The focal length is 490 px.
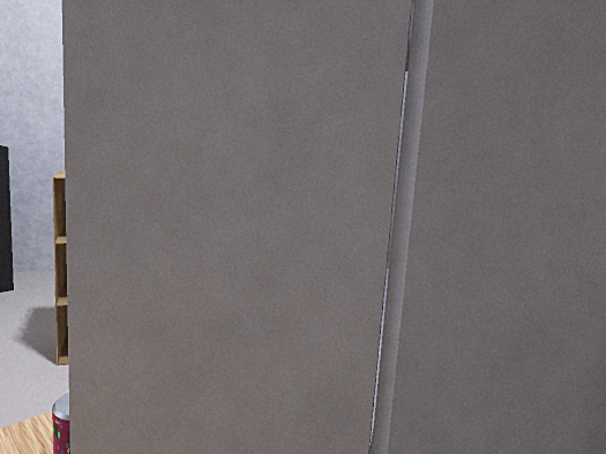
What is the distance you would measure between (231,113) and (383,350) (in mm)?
157

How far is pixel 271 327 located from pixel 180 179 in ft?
0.336

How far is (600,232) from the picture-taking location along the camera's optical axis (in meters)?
0.324

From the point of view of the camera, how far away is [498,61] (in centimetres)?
26.0

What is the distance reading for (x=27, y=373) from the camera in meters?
2.118

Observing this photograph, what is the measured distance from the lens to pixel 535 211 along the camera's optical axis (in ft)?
0.966

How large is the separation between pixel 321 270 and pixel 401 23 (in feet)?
0.437

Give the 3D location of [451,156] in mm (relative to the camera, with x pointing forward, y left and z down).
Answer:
(259, -75, -36)

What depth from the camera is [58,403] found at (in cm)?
64.4

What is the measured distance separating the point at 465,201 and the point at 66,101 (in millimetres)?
243

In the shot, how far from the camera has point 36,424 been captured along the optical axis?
770 mm

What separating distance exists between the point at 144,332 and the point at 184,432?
0.070m

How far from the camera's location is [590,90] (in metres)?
0.294

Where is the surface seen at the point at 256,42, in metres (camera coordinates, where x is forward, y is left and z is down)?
(0.261, 0.025, -0.100)

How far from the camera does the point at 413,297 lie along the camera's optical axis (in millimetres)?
267

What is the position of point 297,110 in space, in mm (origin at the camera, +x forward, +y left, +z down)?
(263, 3, -63)

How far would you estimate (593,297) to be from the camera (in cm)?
33.5
